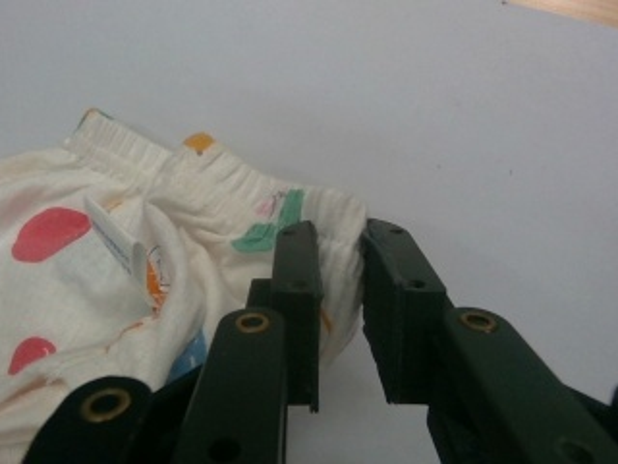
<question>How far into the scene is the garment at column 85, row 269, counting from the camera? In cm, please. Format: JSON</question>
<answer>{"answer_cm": 13.0}</answer>
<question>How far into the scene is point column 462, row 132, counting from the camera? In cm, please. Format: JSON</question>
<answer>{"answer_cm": 19.1}</answer>
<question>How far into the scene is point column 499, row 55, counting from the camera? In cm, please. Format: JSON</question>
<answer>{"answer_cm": 21.5}</answer>
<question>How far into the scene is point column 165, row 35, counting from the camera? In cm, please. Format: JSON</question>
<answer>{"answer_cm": 22.4}</answer>
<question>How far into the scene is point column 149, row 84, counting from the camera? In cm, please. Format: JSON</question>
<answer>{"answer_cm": 20.7}</answer>
